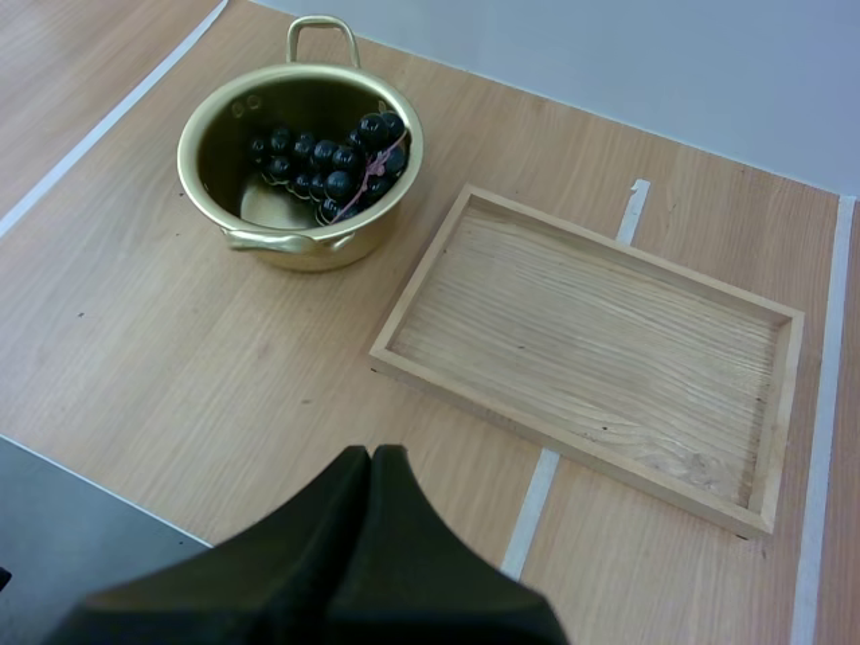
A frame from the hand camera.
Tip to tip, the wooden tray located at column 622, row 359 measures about 25.9 cm.
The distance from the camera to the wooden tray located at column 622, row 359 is 35.7 cm.
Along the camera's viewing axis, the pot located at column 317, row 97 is 40.5 cm out.
